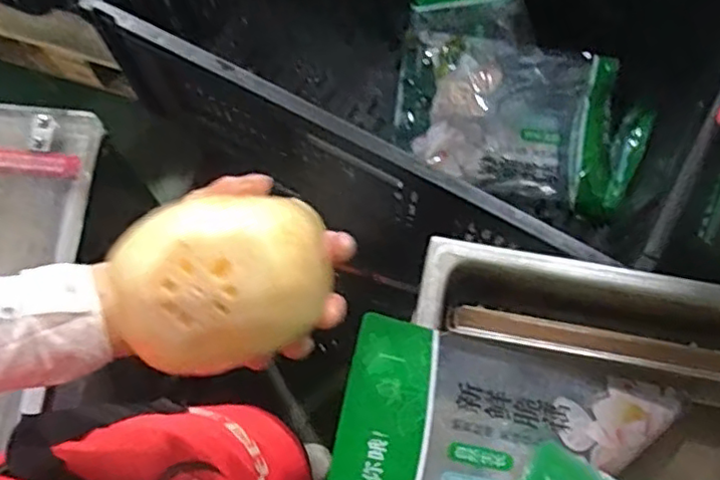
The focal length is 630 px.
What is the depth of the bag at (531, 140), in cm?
77.5
